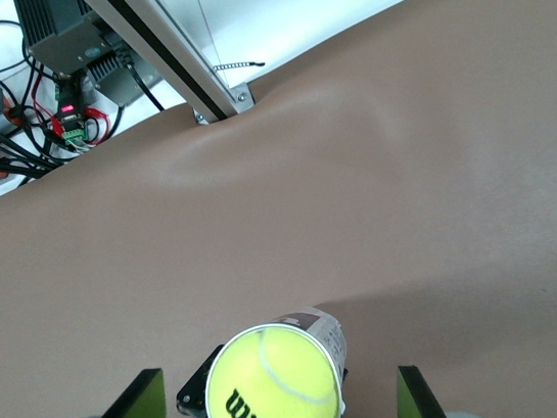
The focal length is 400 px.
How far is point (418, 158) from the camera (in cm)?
43.7
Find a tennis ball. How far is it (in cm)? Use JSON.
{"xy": [271, 391], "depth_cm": 15.2}
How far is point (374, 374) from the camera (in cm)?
40.6
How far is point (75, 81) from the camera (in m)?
0.56
